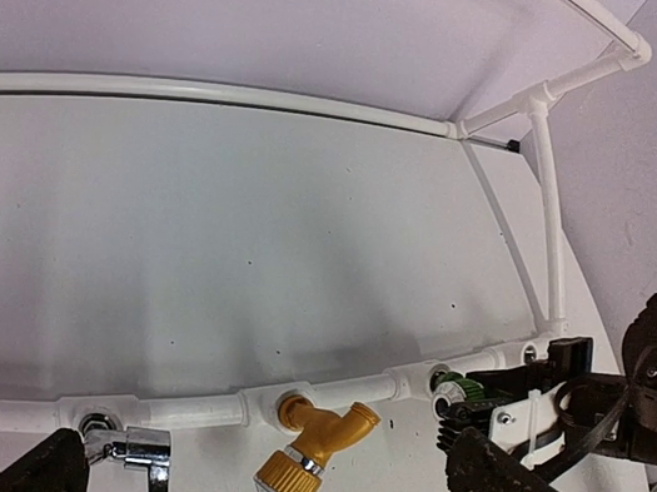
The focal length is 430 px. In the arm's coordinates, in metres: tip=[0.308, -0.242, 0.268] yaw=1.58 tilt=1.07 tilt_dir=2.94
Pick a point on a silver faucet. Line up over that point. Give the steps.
Silver faucet: at (138, 450)
Spot straight below the gripper: (169, 472)
Error right in the image: about -0.021 m
Error up in the image: about 0.012 m
Image right, in the arm's axes = (cos(yaw), sin(yaw)) = (cos(1.58), sin(1.58)) = (-0.009, 1.000)
Image up, in the arm's axes = (-sin(yaw), cos(yaw)) = (-1.000, -0.009)
Move = error right * image right + error up * image up = -0.021 * (-0.009, 1.000) + 0.012 * (-1.000, -0.009) = (-0.012, -0.021) m
Target = tip + move = (0.308, -0.242) + (-0.012, -0.021) = (0.296, -0.263) m
Distance to move = sqrt((-0.012)^2 + (-0.021)^2) = 0.024 m
Already lined up (within 0.02 m)? 0.024 >= 0.02, so no
